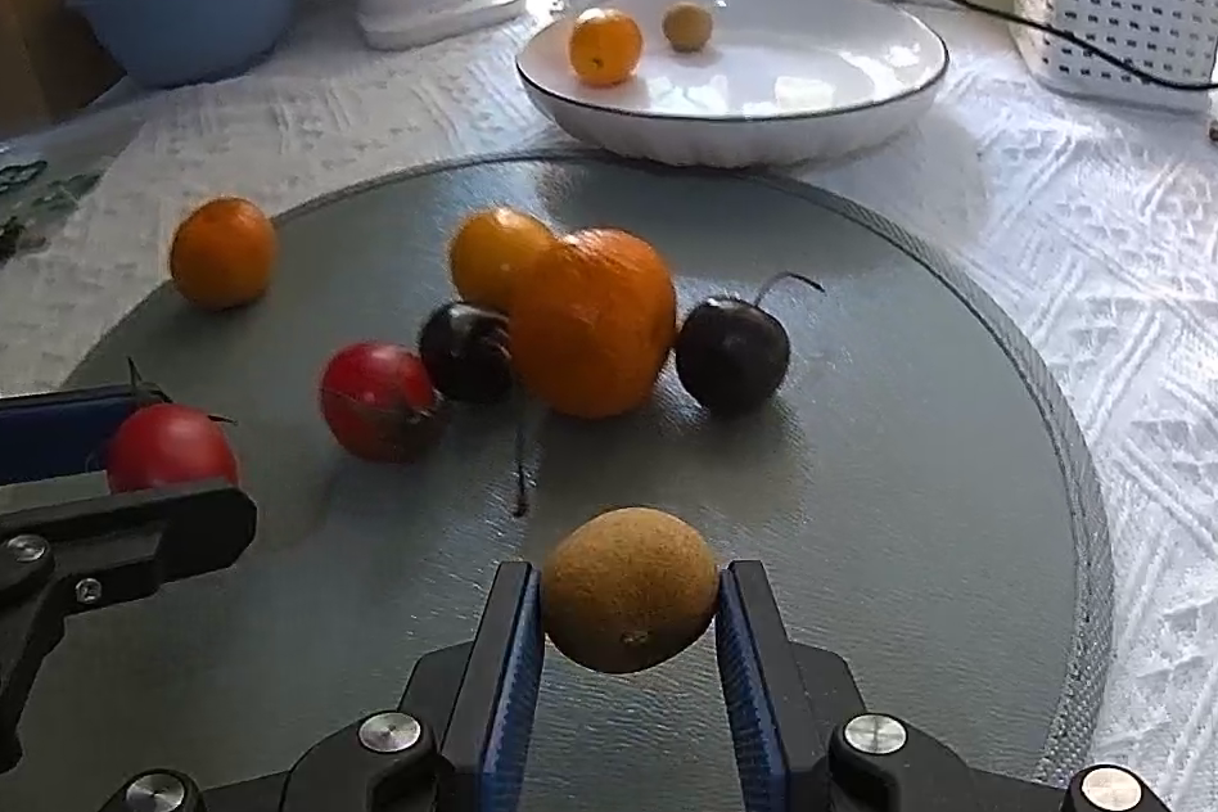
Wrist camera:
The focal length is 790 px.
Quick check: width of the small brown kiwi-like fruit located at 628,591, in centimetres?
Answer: 2.6cm
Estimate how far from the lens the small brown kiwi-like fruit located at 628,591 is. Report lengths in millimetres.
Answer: 110mm
